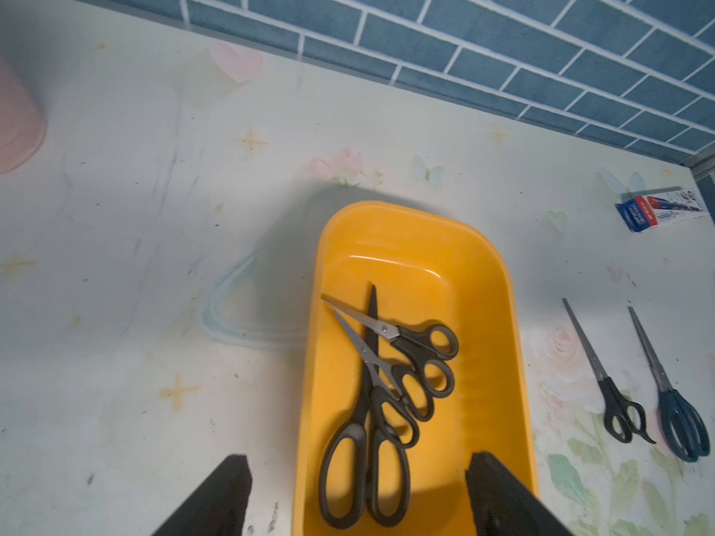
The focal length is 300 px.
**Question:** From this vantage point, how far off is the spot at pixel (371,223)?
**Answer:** Roughly 252mm

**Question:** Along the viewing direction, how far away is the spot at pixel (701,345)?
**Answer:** Roughly 412mm

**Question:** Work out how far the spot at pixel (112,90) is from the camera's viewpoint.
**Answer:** Roughly 271mm

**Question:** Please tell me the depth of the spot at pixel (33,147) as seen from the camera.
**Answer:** Roughly 230mm

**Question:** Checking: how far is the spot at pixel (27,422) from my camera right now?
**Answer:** Roughly 178mm

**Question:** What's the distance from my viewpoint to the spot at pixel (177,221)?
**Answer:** Roughly 248mm

